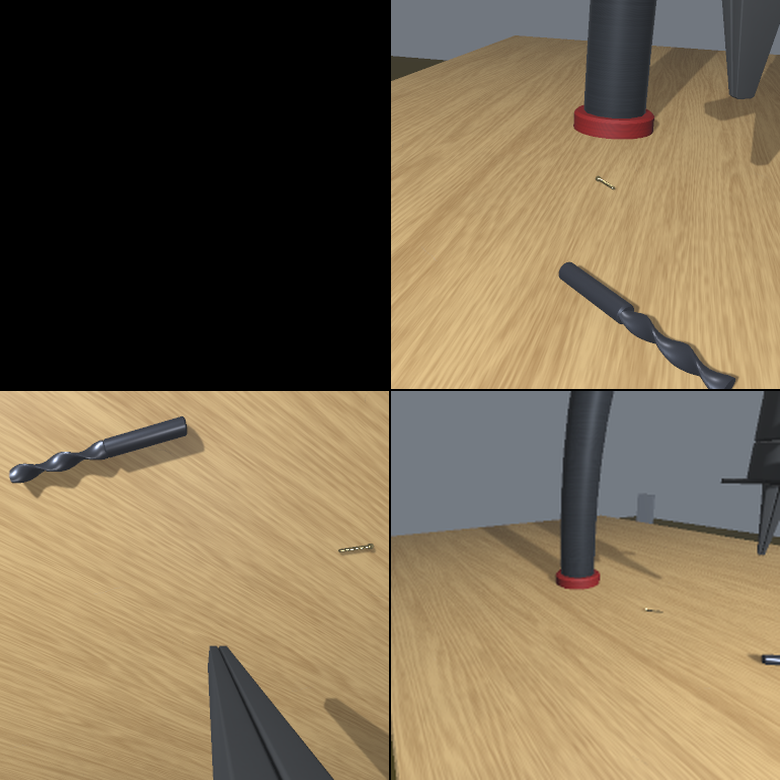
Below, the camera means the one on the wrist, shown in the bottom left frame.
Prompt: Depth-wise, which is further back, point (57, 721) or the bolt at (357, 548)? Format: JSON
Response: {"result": "point (57, 721)"}

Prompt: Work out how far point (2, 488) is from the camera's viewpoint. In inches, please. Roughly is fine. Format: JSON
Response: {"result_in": 7}

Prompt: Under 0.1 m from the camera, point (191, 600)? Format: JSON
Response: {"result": false}

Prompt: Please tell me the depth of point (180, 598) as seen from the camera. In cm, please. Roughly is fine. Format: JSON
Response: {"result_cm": 24}

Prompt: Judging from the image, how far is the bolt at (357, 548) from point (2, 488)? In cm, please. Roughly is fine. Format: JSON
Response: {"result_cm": 28}

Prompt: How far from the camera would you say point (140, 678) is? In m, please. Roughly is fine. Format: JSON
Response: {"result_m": 0.27}

